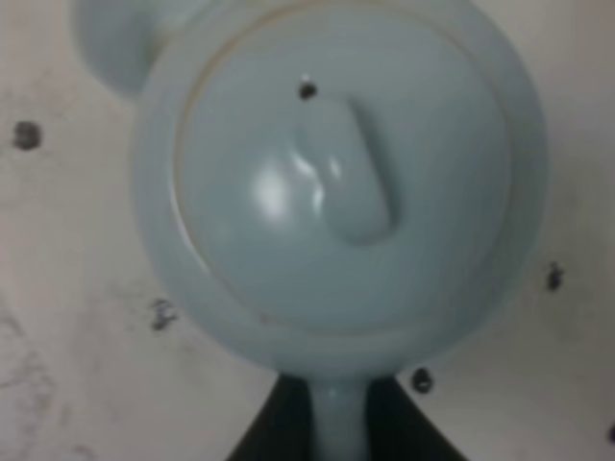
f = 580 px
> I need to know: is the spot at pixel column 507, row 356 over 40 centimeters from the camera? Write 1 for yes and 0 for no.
0
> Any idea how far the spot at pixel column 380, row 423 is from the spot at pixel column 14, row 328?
I'd say 16.8 centimeters.
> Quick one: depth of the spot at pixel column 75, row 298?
Looks like 21.9 centimeters.
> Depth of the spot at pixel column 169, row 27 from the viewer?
Approximately 21.5 centimeters.
